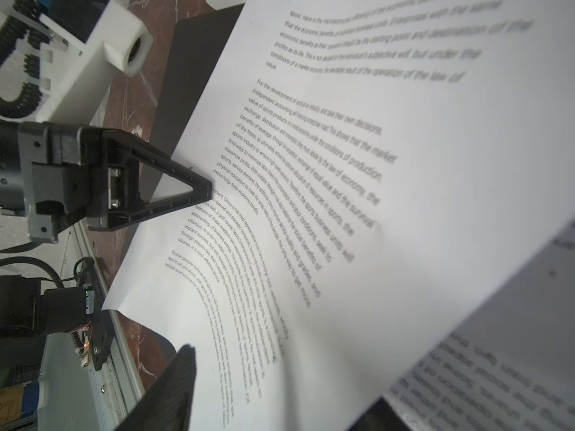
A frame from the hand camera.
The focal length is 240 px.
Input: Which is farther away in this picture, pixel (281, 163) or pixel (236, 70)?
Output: pixel (236, 70)
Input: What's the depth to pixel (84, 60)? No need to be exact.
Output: roughly 13 centimeters
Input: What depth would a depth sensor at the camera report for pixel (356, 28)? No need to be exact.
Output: roughly 13 centimeters
